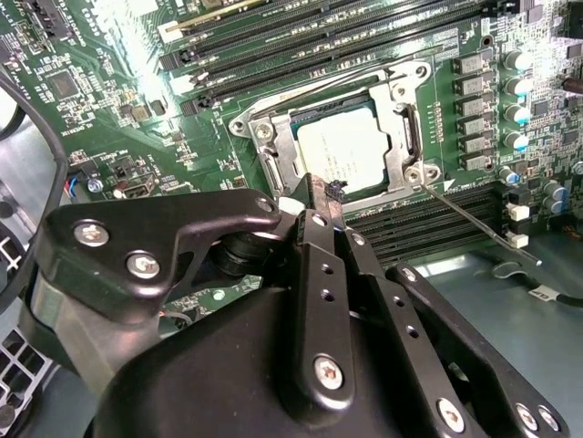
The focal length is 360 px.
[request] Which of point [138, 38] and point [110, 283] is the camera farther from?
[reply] Between point [138, 38] and point [110, 283], the one lying at greater depth is point [138, 38].
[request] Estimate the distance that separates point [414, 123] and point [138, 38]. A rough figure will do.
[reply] Between point [414, 123] and point [138, 38], the distance is 14 cm.
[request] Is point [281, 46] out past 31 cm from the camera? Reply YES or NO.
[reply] NO
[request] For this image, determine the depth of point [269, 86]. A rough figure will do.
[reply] The range from the camera to point [269, 86] is 17 cm.
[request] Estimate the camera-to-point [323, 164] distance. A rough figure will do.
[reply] Relative to the camera, point [323, 164] sits at a depth of 19 cm.
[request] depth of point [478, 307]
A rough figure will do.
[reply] Measured from the camera, point [478, 307] is 20 cm away.
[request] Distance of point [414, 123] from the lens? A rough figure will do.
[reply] The estimated depth of point [414, 123] from the camera is 18 cm.
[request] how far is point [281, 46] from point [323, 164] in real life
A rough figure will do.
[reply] The straight-line distance between point [323, 164] and point [281, 46] is 6 cm.
